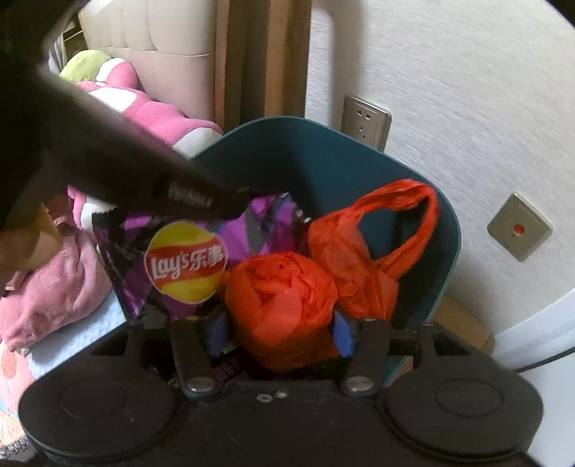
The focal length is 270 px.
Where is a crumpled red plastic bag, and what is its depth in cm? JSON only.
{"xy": [284, 305], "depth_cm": 11.8}
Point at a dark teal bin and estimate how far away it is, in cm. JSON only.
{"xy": [288, 144], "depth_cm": 26.5}
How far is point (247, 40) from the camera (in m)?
0.344
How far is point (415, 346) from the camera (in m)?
0.079
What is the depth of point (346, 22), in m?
0.260
